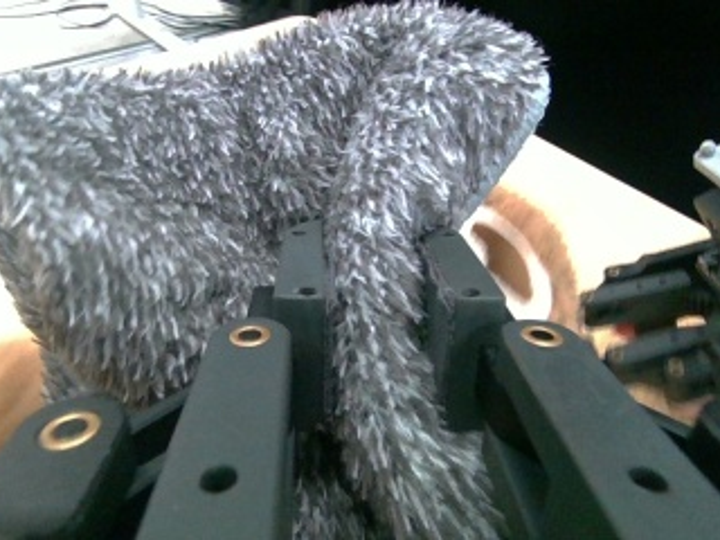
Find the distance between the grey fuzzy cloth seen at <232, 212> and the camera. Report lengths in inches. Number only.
5.1

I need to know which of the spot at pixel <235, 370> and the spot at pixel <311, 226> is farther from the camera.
spot at pixel <311, 226>

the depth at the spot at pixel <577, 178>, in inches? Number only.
16.9

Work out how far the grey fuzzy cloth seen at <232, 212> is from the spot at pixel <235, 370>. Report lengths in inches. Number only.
2.8

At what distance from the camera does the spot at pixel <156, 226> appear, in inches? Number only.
4.4

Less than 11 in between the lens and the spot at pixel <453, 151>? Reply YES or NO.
YES

